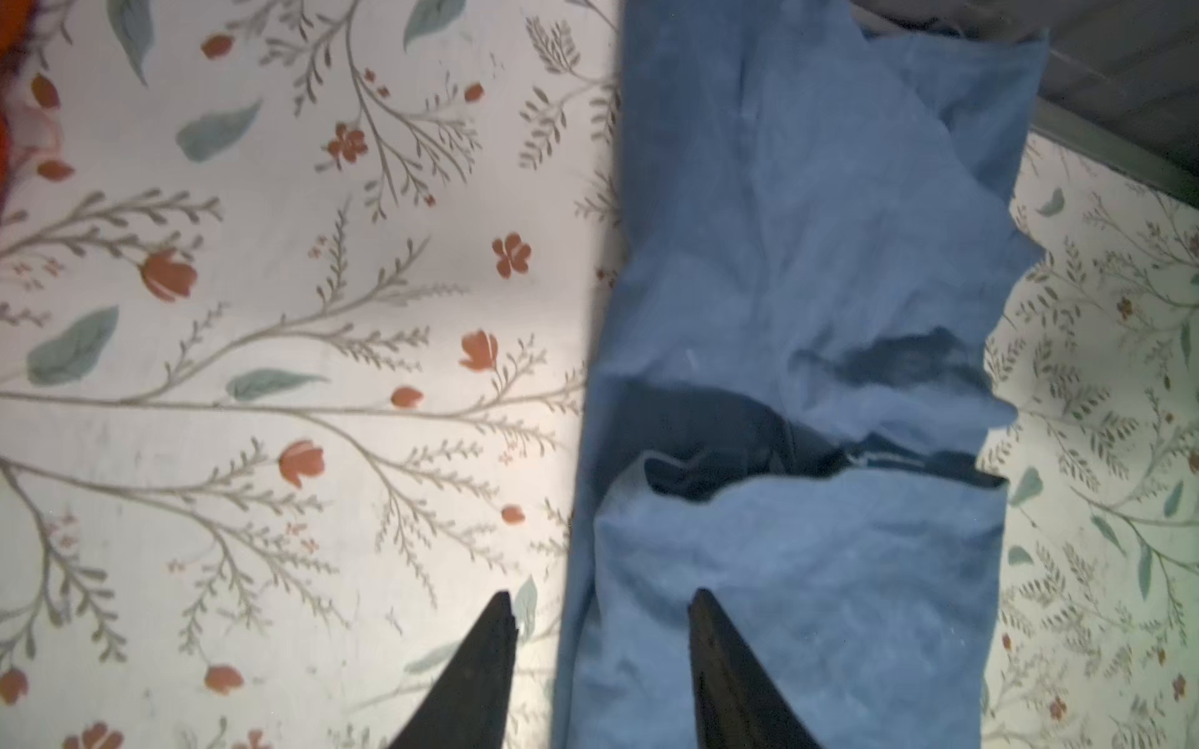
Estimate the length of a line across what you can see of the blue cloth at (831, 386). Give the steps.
True size ≈ 19.8 cm
Edges: (592, 362), (1009, 405)
Size in the image = √((1009 − 592)² + (405 − 362)²) = 419 px
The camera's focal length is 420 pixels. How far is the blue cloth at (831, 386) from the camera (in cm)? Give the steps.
Depth = focal length × true size / size in the image = 420 × 19.8 / 419 = 19.8 cm
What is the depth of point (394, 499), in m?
0.16
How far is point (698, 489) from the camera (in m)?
0.17
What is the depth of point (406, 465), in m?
0.17
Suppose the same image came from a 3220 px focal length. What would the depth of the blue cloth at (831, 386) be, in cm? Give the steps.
Depth = focal length × true size / size in the image = 3220 × 19.8 / 419 = 152.2 cm
